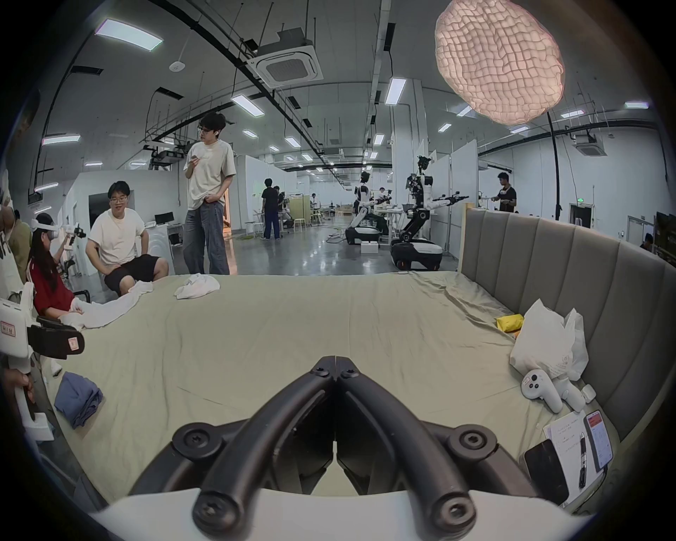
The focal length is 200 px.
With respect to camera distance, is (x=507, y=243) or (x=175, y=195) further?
(x=175, y=195)

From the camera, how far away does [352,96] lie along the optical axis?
182.69 inches

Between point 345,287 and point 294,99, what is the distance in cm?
699.4

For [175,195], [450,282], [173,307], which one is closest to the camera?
[173,307]

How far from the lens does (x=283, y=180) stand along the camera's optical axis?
6676 millimetres

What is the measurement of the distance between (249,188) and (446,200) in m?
6.34

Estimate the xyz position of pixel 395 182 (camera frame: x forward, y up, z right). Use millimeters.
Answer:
(5181, 2510, 1632)

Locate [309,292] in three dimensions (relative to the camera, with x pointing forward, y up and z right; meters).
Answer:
(0.819, -0.089, -0.120)

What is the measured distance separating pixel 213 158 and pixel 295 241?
3.33 m

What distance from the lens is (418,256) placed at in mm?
2388

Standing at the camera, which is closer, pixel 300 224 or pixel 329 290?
pixel 329 290

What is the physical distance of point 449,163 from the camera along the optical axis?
2711 millimetres

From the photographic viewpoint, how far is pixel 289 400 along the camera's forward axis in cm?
6.4

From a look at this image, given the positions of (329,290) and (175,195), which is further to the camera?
(175,195)

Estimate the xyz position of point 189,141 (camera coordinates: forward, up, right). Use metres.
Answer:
(4.689, 4.506, -5.168)

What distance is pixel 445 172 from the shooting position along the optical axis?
2.89 meters

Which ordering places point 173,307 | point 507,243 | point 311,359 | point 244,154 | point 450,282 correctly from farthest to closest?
point 244,154
point 450,282
point 173,307
point 507,243
point 311,359

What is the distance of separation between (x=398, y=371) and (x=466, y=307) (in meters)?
0.39

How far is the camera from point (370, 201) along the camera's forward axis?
3.82m

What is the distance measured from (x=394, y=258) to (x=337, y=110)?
5.98 meters

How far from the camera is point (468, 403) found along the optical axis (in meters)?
0.28

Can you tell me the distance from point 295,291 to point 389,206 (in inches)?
138.86

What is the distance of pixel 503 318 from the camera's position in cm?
48.3
